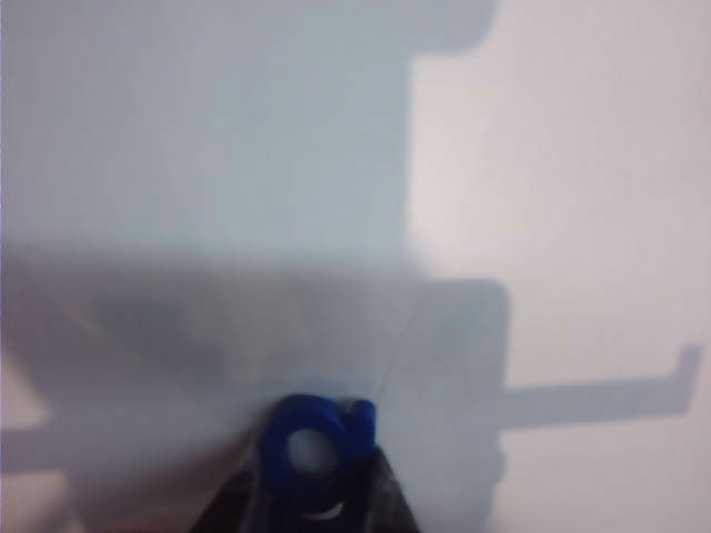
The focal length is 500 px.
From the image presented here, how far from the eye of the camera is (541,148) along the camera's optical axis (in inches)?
3.73

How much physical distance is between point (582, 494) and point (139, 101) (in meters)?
0.129

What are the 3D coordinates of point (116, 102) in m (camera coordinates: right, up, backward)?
(-0.040, 0.027, -0.083)

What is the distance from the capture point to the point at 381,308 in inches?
3.97

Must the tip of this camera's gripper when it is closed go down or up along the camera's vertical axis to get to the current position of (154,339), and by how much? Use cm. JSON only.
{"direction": "up", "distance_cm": 2.3}

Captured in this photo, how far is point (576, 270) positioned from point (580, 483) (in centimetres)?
5.6

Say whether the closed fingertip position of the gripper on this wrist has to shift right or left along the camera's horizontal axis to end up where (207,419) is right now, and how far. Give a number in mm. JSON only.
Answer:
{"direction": "left", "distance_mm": 23}

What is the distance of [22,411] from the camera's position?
98 millimetres

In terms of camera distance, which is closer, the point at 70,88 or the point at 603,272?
the point at 70,88

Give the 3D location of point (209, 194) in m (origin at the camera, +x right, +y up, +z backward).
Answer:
(-0.027, 0.012, -0.089)

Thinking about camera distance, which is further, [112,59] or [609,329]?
[609,329]

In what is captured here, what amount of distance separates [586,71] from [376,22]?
0.128 ft

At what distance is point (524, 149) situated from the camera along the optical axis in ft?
0.310

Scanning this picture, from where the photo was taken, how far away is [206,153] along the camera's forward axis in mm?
87

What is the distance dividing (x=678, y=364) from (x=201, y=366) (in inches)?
4.11

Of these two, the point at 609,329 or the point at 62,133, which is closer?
the point at 62,133

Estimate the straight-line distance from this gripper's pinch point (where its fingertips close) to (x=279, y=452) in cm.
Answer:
0.7

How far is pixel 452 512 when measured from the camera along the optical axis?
4.73 inches

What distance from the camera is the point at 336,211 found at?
0.093 meters

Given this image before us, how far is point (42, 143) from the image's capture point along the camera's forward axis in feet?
0.274

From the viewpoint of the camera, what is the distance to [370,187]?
0.305 ft

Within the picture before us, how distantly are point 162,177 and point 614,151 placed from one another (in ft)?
0.274

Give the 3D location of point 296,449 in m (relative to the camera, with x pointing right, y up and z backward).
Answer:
(-0.013, -0.037, -0.100)

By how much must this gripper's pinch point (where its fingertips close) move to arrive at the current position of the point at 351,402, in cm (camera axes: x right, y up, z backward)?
(0.7, 0.8, -1.1)

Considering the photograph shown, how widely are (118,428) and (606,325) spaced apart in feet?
0.339
